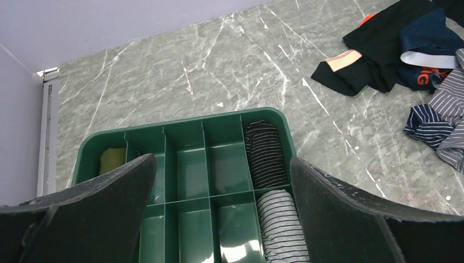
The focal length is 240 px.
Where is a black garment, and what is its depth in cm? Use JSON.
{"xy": [265, 153], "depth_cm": 34.3}
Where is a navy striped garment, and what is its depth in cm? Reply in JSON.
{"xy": [427, 128], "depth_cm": 37.2}
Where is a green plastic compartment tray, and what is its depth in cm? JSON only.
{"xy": [200, 228], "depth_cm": 35.8}
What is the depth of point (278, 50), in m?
0.533
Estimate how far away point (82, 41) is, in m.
0.547
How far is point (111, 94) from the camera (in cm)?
50.4
